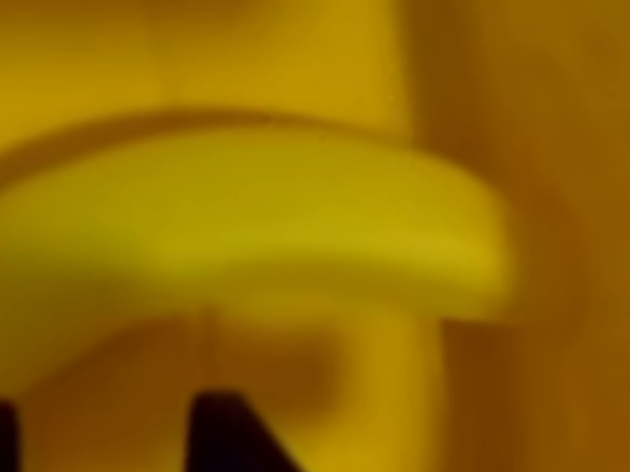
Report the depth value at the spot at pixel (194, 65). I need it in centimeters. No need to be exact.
About 22 centimeters.
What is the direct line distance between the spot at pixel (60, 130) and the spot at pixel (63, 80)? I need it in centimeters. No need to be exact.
About 1 centimeter.
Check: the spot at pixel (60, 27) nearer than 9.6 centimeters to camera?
No.
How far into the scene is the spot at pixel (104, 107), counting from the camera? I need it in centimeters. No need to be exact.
About 22 centimeters.
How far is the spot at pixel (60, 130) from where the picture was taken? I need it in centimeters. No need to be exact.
About 22 centimeters.
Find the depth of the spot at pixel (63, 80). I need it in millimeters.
About 215 millimeters.
